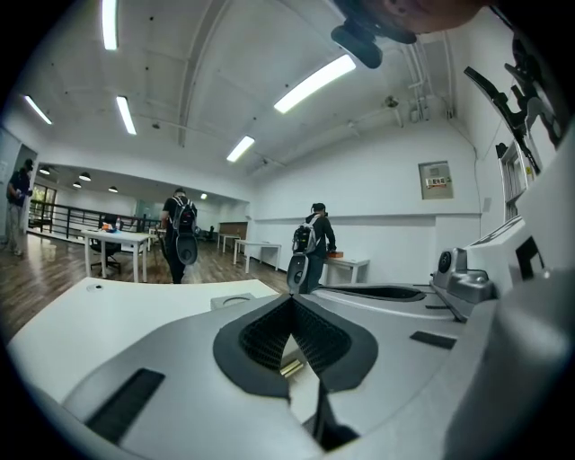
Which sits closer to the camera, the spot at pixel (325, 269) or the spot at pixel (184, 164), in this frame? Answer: the spot at pixel (325, 269)
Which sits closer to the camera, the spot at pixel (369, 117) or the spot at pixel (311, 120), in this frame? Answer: the spot at pixel (369, 117)
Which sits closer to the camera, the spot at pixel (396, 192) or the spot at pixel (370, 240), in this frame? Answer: the spot at pixel (396, 192)
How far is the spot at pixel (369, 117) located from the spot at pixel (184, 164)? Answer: approximately 4.60 m
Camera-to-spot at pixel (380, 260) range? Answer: approximately 1.84 m
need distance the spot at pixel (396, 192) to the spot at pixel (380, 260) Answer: approximately 1.06 m
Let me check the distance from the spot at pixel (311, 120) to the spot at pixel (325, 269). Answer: approximately 2.92 m
